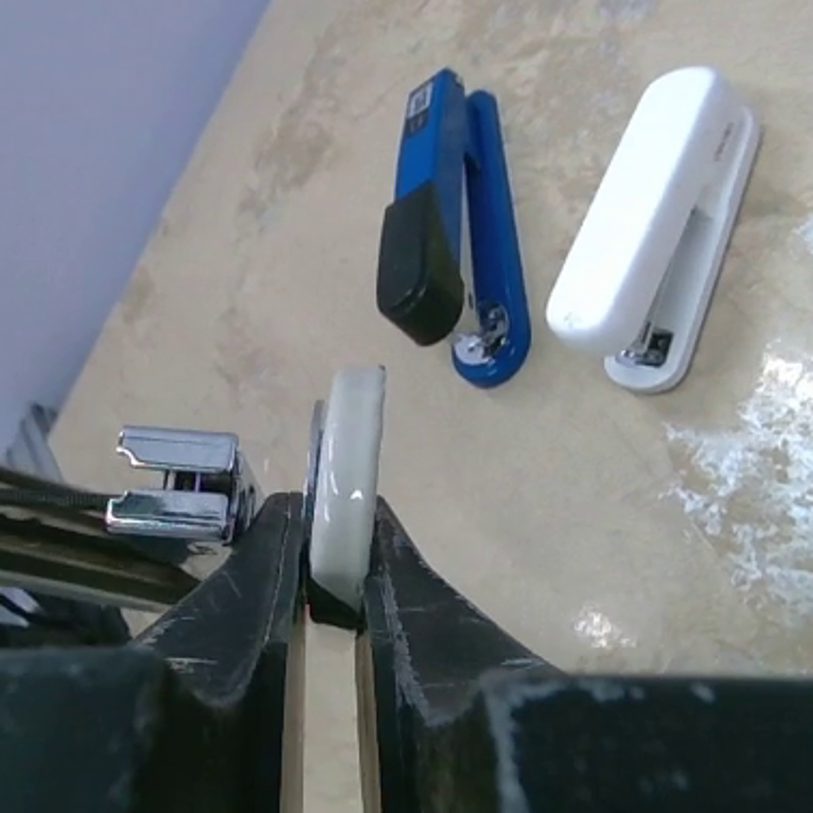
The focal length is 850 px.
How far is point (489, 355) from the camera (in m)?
0.35
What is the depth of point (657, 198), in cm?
26.5
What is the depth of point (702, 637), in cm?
25.9
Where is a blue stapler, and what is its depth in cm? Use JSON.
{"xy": [450, 284], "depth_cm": 32.1}
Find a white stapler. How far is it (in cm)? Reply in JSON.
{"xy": [633, 289], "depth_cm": 26.2}
